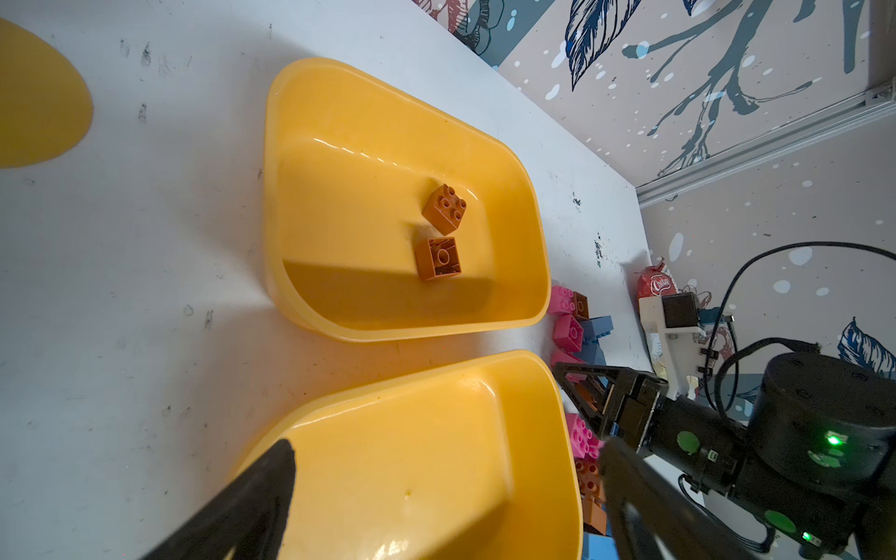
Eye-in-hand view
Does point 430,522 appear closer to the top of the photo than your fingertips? no
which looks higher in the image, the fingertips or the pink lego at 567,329 the pink lego at 567,329
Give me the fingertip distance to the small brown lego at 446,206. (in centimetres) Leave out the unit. 22.3
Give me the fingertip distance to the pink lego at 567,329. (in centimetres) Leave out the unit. 33.0
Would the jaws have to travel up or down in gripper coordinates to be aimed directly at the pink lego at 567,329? down
